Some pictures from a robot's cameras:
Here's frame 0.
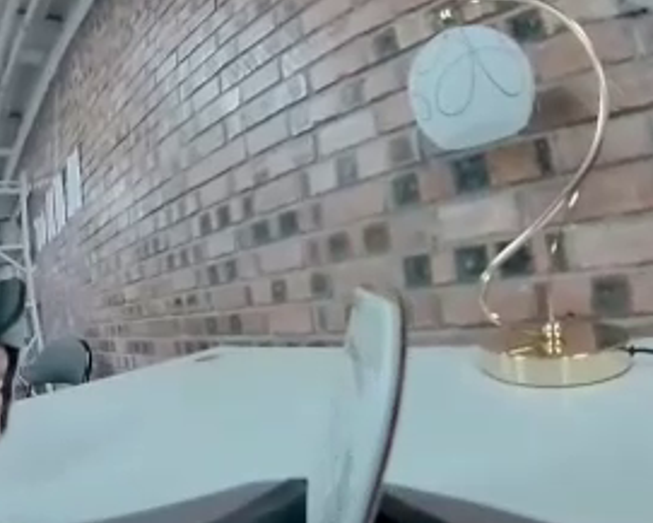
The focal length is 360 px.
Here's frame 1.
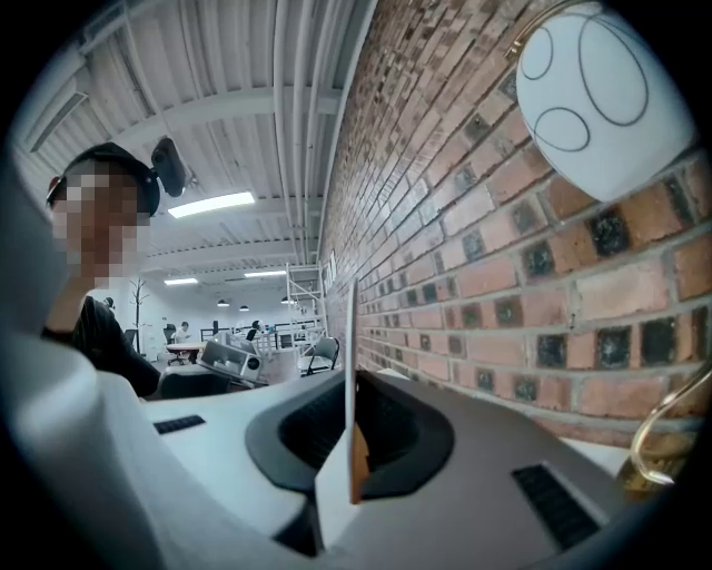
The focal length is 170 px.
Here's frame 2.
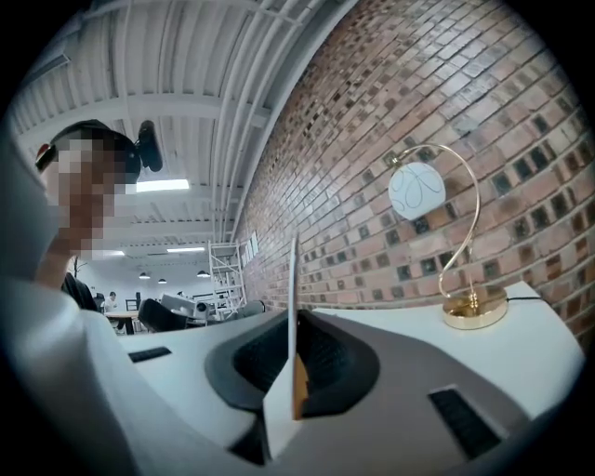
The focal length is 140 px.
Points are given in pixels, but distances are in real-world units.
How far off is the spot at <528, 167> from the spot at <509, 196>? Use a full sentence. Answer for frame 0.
Going straight from the spot at <509, 196> to the spot at <528, 167> covers 4.5 centimetres.

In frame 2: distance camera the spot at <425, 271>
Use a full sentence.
The spot at <425, 271> appears at a camera distance of 32.3 centimetres.

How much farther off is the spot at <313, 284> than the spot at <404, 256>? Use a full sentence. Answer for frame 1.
The spot at <313, 284> is more remote from the camera than the spot at <404, 256> by 291.4 centimetres.

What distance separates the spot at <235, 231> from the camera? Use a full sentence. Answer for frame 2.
The photo places the spot at <235, 231> at a depth of 328.6 centimetres.

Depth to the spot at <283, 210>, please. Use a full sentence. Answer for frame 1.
The estimated depth of the spot at <283, 210> from the camera is 252.6 centimetres.

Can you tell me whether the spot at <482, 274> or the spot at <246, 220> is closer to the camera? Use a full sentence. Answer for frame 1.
In the comparison between the spot at <482, 274> and the spot at <246, 220>, the closer to the camera is the spot at <482, 274>.

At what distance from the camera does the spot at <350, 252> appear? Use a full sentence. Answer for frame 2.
The camera is separated from the spot at <350, 252> by 56.8 centimetres.

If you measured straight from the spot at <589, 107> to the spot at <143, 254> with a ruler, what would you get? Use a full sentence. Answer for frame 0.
The vector from the spot at <589, 107> to the spot at <143, 254> has a length of 113.9 centimetres.

